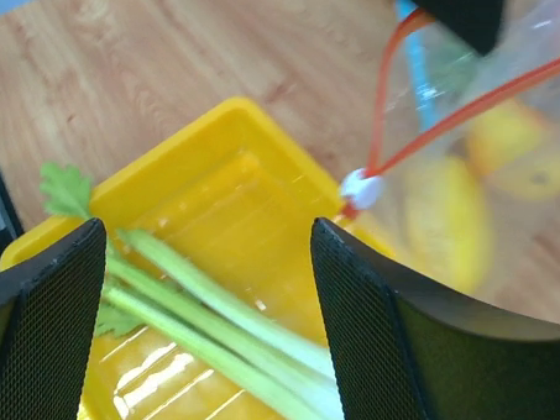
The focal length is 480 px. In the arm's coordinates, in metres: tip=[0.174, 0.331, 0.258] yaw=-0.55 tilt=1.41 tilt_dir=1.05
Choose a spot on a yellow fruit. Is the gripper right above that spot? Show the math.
Yellow fruit: at (435, 237)
Going straight down, the gripper lands at: (258, 358)
Error right in the image ≈ 0.138 m
Error up in the image ≈ 0.081 m
Image right, in the arm's axes = (cos(yaw), sin(yaw)) = (cos(-0.55), sin(-0.55)) = (0.853, -0.523)
Image up, in the arm's axes = (-sin(yaw), cos(yaw)) = (0.523, 0.853)
Move = error right * image right + error up * image up = 0.138 * (0.853, -0.523) + 0.081 * (0.523, 0.853) = (0.160, -0.003) m
Goal = tip + move = (0.174, 0.331) + (0.160, -0.003) = (0.334, 0.328) m
Length of the move = sqrt(0.160^2 + (-0.003)^2) = 0.160 m
Lined up (within 0.02 m)? 0.160 >= 0.02, so no
